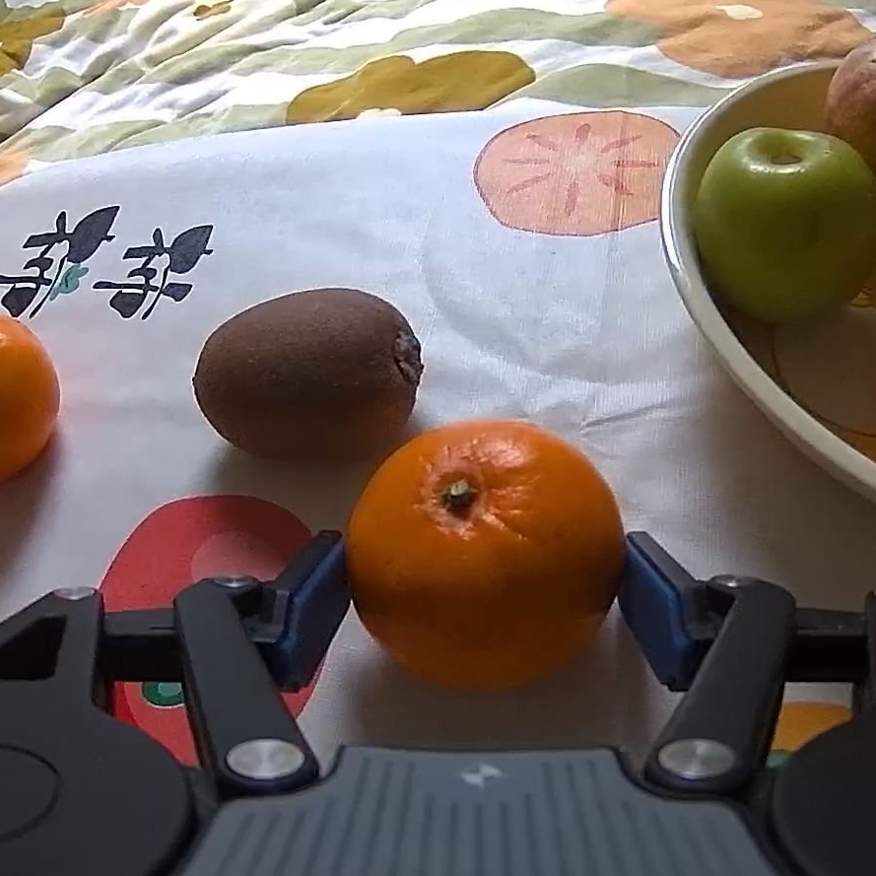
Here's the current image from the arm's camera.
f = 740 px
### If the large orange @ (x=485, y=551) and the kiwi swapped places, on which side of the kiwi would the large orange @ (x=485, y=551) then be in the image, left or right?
left

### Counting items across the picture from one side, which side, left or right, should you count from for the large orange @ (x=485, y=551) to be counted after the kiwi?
left

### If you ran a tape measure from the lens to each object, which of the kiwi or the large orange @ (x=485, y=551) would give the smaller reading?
the large orange

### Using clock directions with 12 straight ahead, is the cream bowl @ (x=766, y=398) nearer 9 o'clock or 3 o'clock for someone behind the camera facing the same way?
3 o'clock

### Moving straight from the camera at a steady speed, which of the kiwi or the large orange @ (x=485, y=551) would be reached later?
the kiwi

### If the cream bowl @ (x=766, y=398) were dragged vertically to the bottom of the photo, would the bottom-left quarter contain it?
no

